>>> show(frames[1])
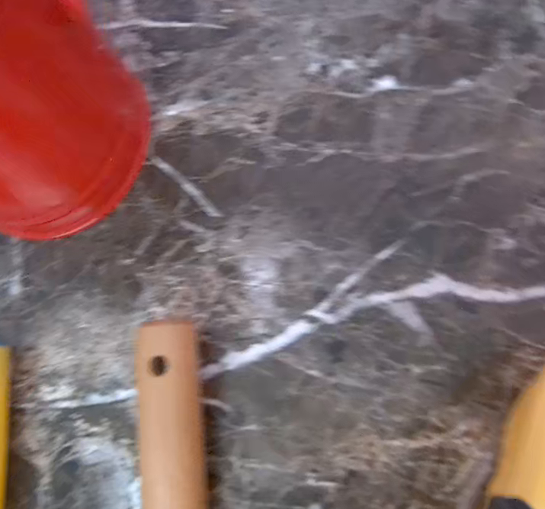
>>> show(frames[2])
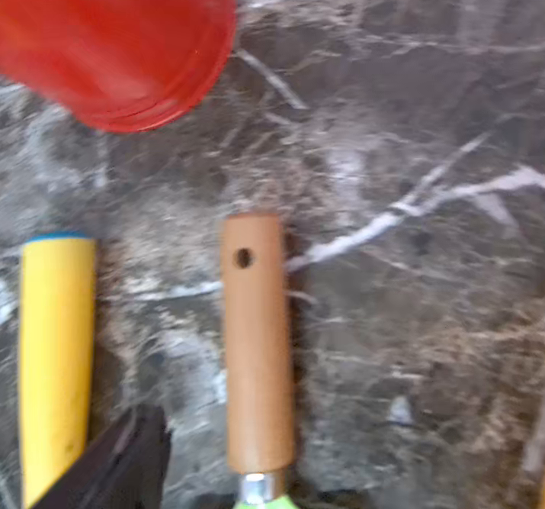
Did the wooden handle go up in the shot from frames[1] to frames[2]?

yes

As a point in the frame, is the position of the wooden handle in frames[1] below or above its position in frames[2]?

below

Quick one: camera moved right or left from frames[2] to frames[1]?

right

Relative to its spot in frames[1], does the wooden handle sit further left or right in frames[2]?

right

